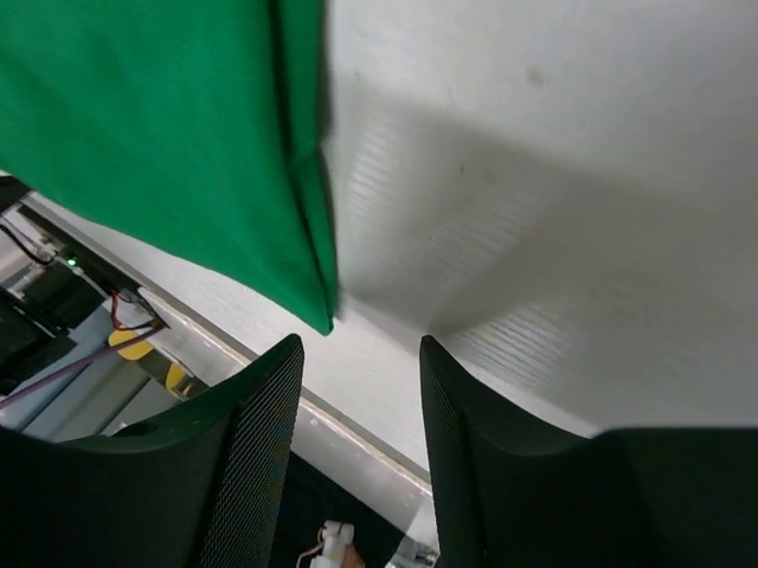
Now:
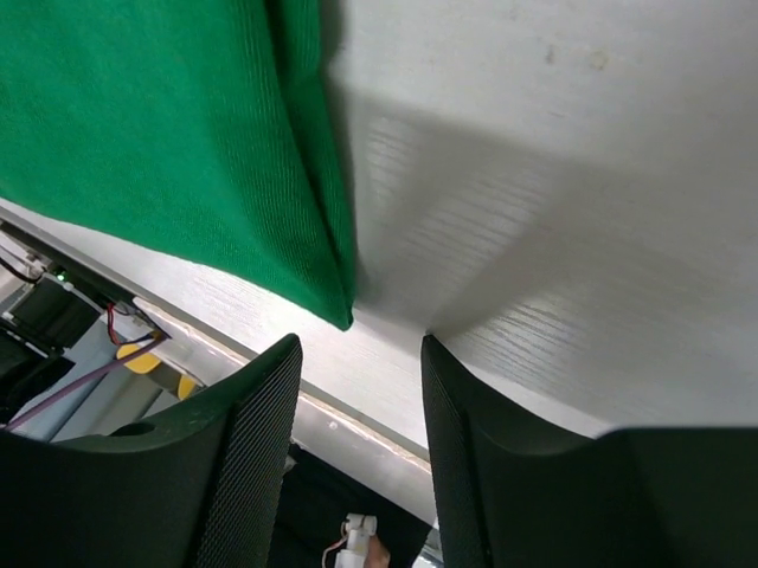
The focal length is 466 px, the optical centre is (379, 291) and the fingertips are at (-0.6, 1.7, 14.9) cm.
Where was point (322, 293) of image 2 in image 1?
[308, 304]
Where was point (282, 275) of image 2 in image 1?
[276, 286]
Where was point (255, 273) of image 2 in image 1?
[254, 283]
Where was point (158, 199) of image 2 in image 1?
[181, 216]
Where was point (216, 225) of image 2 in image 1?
[227, 242]
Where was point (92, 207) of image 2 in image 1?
[126, 217]
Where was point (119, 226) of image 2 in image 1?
[144, 232]
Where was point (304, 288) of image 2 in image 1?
[294, 298]
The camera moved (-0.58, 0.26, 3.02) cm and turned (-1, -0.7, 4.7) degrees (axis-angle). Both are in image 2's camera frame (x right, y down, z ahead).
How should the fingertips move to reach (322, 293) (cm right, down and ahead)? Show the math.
Same point in image 1: (308, 304)
Lens distortion: small
Without the rotation = (308, 304) rotated by (1, 0.7, -4.7) degrees = (315, 301)
Disparity in y = 301 - 293 = 8 px, too small to triangulate
Depth by eye: about 13.1 cm
Right of the camera = (x - centre x) * depth / focal length = (322 - 379) * 13.1 / 466 = -1.6 cm
Down from the camera = (y - centre y) * depth / focal length = (293 - 291) * 13.1 / 466 = 0.1 cm
From the fingertips = (right, down, depth) - fingertips = (-1.6, 0.1, 13.1) - (-0.6, 1.7, 14.9) = (-1.0, -1.6, -1.8) cm
Between the fingers? no
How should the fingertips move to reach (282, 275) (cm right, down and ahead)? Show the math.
Same point in image 1: (276, 286)
Lens distortion: small
Without the rotation = (276, 286) rotated by (1, 0.7, -4.7) degrees = (282, 286)
Disparity in y = 286 - 275 = 11 px
Pixels from centre = 286 - 291 = -5 px
Depth = (focal length * move down - pixels from centre * move ahead) / disparity = (466 * 0.26 - (-5) * 3.02) / 11 = (121.16 - (-15.1)) / 11 = 136.26 / 11 = 12.4 cm
Right of the camera = (x - centre x) * depth / focal length = (282 - 379) * 12.4 / 466 = -2.6 cm
Down from the camera = (y - centre y) * depth / focal length = (275 - 291) * 12.4 / 466 = -0.4 cm
From the fingertips = (right, down, depth) - fingertips = (-2.6, -0.4, 12.4) - (-0.6, 1.7, 14.9) = (-2.0, -2.1, -2.5) cm
Between the fingers? no
